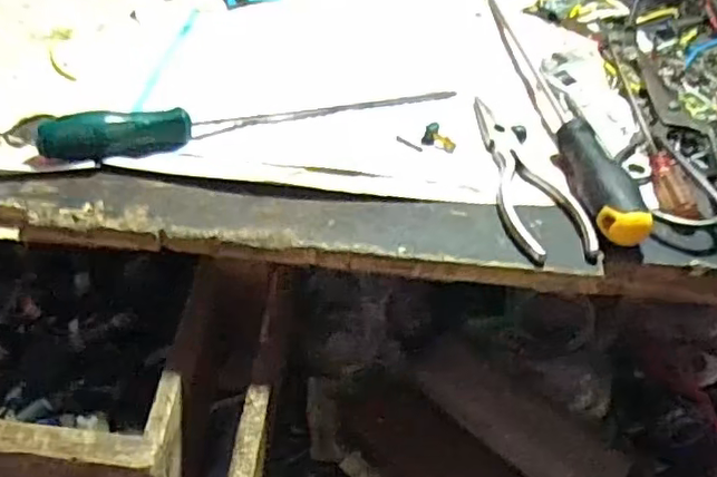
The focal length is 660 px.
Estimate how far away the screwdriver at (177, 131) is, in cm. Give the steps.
Edge pixels: (48, 118), (453, 95)
Actual size across the view: about 27.0 cm
Size in pixels = sqrt((453 - 48)^2 + (118 - 95)^2) = 406 px
Depth = focal length * actual size / size in pixels = 660 * 27.0 / 406 = 43.9 cm
